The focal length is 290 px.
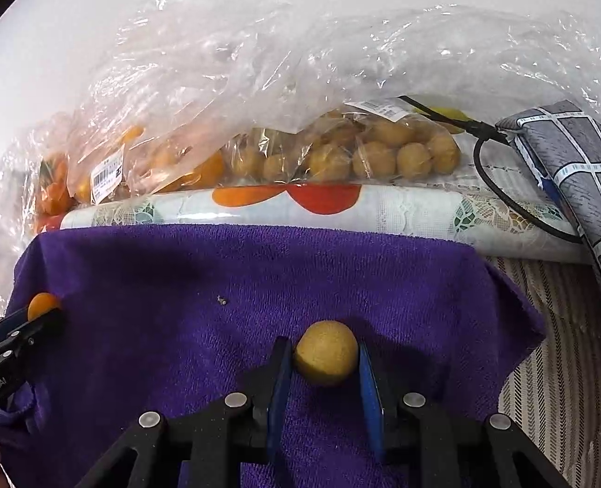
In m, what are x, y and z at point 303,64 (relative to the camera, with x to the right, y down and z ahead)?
(0.000, -0.105, 0.143)

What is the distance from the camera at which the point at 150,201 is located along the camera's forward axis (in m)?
0.16

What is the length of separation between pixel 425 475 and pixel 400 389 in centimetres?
3.6

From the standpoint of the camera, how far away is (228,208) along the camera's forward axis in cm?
14.3

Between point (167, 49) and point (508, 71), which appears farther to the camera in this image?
point (167, 49)

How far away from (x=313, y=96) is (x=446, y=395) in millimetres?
163

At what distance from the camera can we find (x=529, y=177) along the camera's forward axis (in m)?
0.14

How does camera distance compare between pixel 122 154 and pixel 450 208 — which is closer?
pixel 450 208

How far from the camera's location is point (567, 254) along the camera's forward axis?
10.9 cm

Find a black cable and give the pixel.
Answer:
(500, 195)

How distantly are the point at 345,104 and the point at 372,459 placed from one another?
18.3 centimetres

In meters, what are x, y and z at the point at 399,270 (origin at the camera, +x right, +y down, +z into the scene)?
(0.038, 0.010, 0.105)

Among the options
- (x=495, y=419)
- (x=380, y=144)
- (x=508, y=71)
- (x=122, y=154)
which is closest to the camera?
(x=495, y=419)

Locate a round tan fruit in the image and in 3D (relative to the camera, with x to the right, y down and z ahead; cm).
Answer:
[326, 350], at (0.9, 4.0, 10.2)

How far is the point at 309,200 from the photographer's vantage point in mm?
137

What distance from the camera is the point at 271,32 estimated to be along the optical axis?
0.14 m

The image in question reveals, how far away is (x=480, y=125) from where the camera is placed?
0.16m

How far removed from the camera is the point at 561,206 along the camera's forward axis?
0.11 metres

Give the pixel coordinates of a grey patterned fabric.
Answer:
[599, 198]

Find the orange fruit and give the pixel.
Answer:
(43, 303)

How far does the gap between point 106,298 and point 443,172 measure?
227 mm
